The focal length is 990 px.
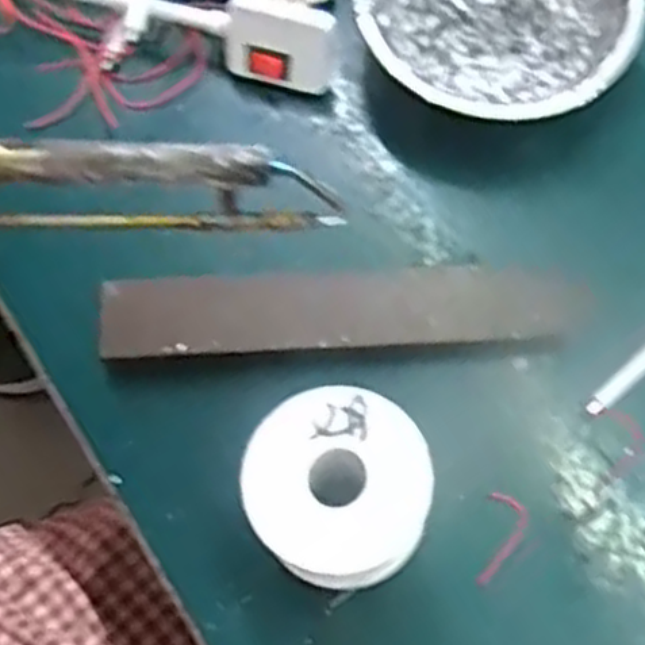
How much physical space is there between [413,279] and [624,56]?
0.14 metres

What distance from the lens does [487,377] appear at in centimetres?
41.8

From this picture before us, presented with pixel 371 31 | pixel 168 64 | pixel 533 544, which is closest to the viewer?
pixel 533 544

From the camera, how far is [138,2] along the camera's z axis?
0.45m

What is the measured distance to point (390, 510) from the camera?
0.35m

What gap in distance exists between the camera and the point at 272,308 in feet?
1.42

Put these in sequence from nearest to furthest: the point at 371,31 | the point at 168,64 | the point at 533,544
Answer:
the point at 533,544 < the point at 371,31 < the point at 168,64

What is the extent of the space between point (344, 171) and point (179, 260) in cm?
8.7

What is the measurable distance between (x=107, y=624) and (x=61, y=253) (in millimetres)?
213

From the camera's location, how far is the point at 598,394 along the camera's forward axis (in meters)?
0.41

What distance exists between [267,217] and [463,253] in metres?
0.15

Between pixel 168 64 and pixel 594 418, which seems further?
pixel 168 64

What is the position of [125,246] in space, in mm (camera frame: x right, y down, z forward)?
(-82, -32, 426)

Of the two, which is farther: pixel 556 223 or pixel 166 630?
pixel 166 630

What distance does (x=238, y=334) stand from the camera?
1.404 ft

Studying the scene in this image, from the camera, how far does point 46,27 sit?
1.576 ft

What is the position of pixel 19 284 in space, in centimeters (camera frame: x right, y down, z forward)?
(-12.1, -1.5, 41.2)

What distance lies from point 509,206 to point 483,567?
16.5 cm

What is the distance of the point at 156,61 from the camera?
0.50 meters

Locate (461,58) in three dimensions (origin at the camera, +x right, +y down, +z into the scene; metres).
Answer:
(0.066, -0.125, 0.471)

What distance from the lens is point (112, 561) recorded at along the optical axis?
1.764ft

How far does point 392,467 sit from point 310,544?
40 mm
